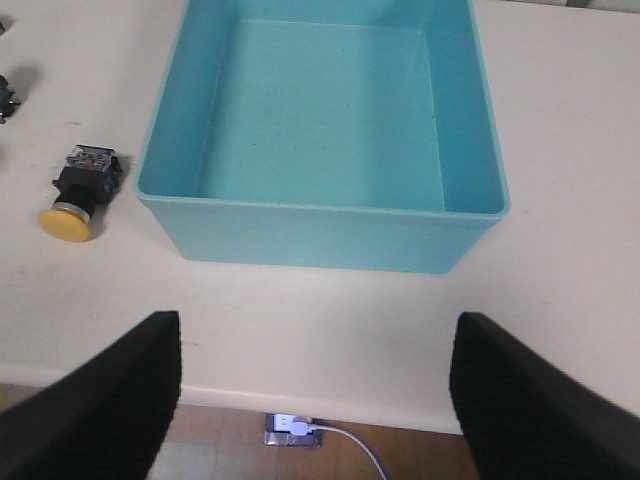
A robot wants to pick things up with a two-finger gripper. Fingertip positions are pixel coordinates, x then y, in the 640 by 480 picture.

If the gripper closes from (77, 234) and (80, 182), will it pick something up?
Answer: No

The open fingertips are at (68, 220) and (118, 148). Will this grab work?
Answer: No

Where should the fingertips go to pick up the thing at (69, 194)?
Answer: [[49, 192], [121, 202]]

